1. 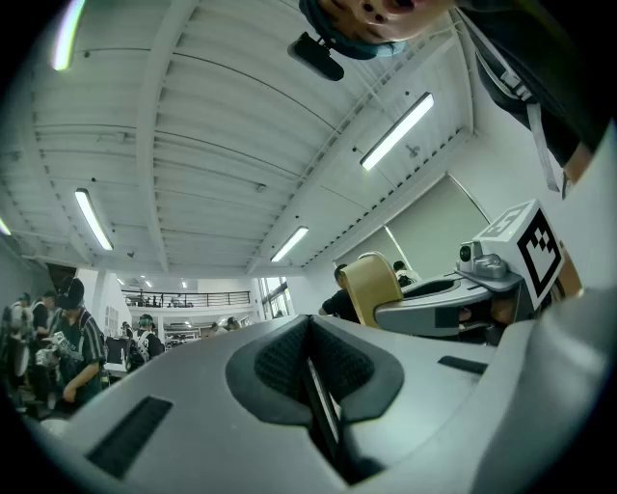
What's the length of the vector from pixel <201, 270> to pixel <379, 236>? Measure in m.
about 4.49m
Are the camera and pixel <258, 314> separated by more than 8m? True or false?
false
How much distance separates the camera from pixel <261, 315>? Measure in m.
about 4.02m
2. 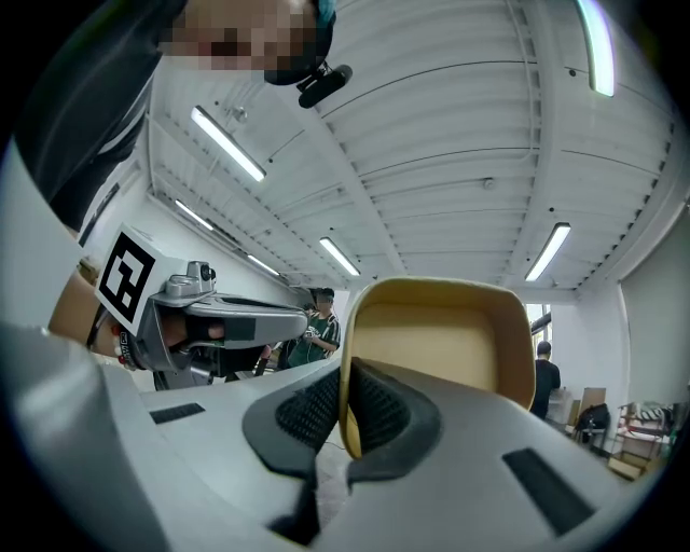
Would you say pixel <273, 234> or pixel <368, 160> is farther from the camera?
pixel <273, 234>
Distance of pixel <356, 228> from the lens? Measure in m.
about 2.89m
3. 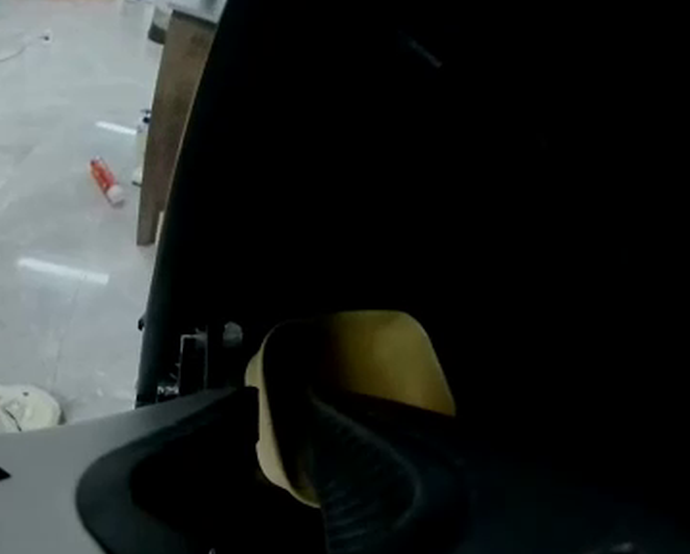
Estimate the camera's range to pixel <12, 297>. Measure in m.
about 0.54m
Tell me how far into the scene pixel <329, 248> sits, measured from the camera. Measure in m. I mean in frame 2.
about 3.06m
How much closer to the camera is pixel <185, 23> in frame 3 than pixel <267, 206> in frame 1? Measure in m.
2.14m
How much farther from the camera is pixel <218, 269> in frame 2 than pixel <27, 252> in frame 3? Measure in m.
3.73m
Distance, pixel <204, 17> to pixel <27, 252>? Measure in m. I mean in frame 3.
about 0.94m
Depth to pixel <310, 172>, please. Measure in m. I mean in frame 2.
about 2.06m
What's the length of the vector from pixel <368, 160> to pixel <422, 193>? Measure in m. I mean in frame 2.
about 0.79m
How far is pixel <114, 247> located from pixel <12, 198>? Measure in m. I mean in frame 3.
about 0.47m
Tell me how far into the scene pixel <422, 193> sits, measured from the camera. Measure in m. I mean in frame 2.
about 1.85m
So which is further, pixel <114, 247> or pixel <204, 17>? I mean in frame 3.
pixel <114, 247>
